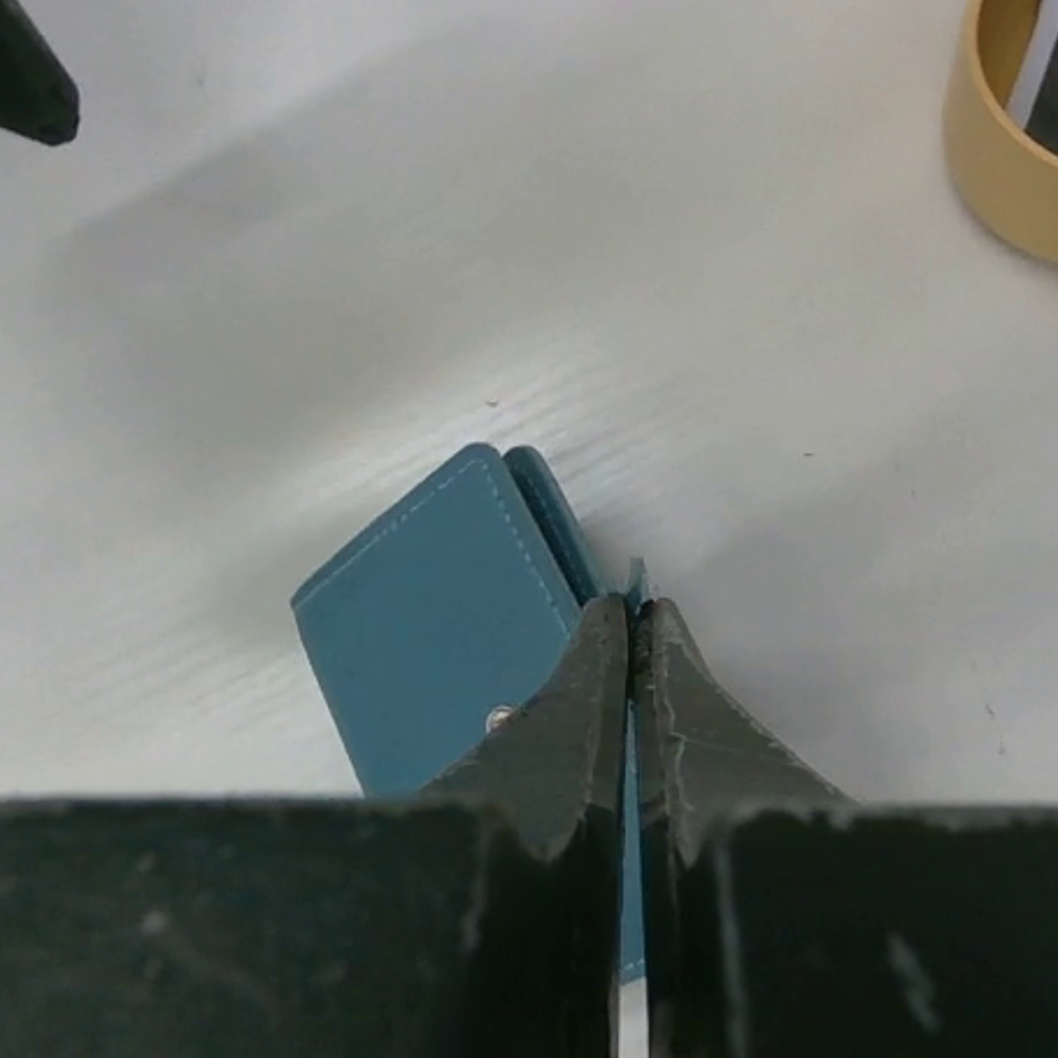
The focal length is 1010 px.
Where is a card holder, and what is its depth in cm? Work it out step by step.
Pixel: (440, 605)
Endpoints: (330, 710), (570, 512)
Span in the image = √((570 − 330)² + (710 − 512)²) = 311 px
Physical span ≈ 6.9 cm
Distance from the camera = focal length × physical span / span in the image = 1010 × 6.9 / 311 = 22.4 cm
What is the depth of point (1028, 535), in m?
0.233
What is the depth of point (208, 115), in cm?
28.2
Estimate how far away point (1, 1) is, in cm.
18.2
